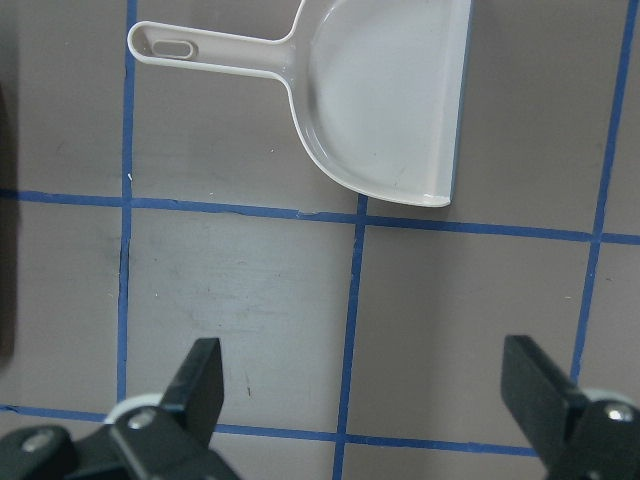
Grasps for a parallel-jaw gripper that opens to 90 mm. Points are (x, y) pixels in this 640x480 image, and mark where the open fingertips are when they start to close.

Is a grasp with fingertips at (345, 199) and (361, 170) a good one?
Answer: Yes

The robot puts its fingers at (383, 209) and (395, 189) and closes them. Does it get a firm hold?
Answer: Yes

